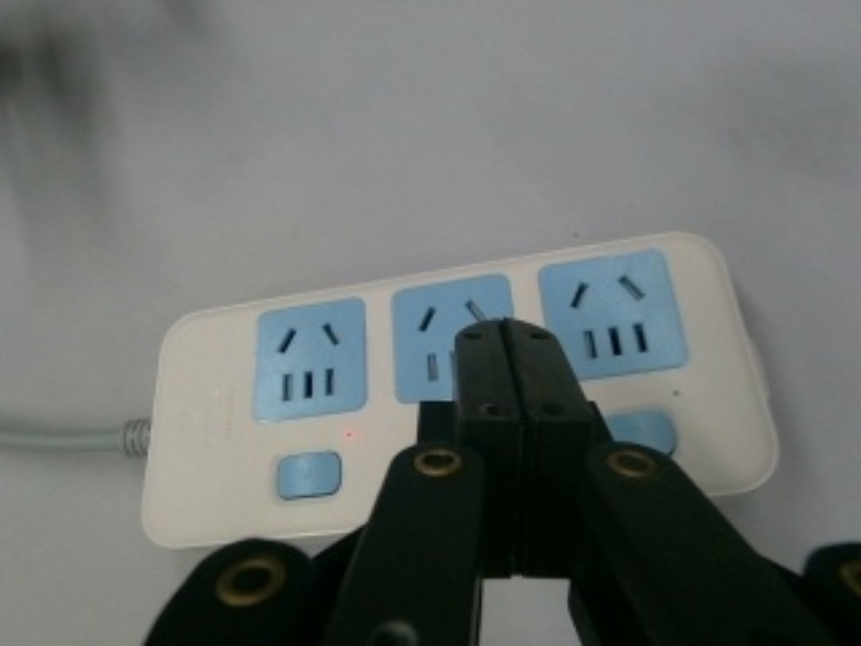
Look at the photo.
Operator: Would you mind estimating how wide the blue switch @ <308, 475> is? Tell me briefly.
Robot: Maybe 1.1 centimetres.
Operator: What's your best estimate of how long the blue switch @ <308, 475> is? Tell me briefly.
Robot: About 1.7 centimetres.
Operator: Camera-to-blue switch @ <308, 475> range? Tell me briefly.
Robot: Somewhere near 15.4 centimetres.
